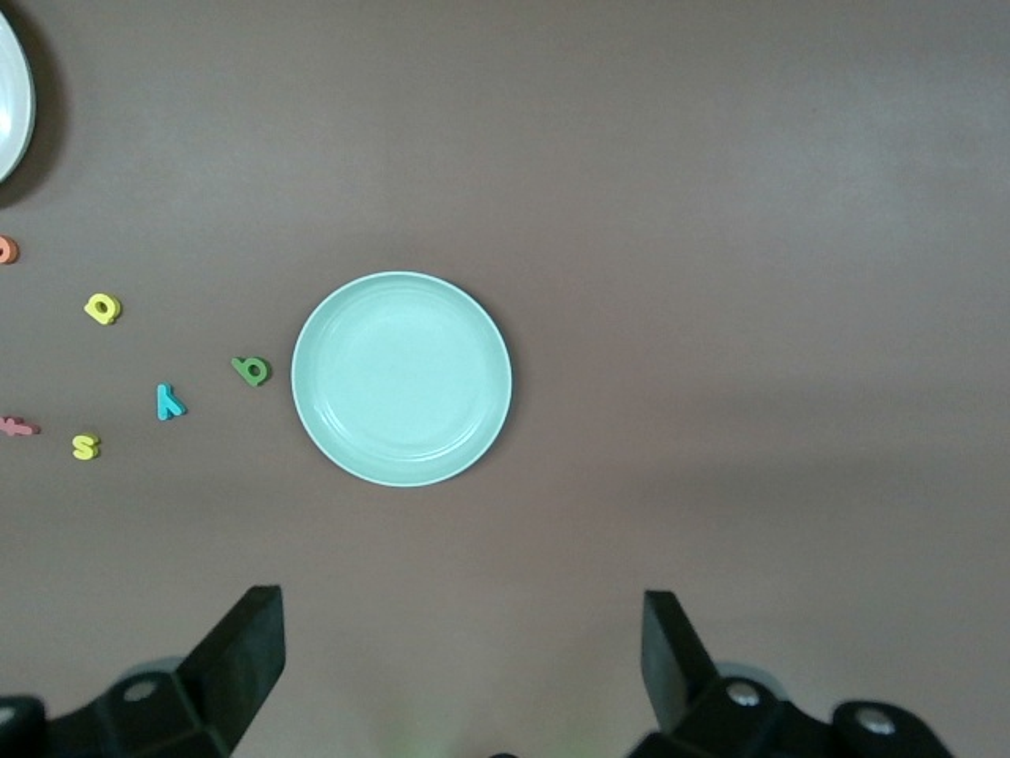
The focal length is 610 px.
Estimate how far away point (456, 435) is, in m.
0.582
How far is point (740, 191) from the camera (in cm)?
53.9
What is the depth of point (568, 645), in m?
0.632
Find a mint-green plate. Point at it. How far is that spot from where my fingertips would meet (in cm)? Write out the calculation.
Where the fingertips would meet: at (468, 604), depth ≈ 16.4 cm
Mint-green plate: at (401, 370), depth ≈ 57.0 cm
Ahead = object depth − fingertip depth = 57.0 − 16.4 = 40.6 cm
Right of the fingertips ≈ -8.9 cm
Down from the fingertips ≈ -7.0 cm
Distance = √(ahead² + right² + down²) = √(40.6² + (-8.9)² + (-7.0)²) = 42.1 cm
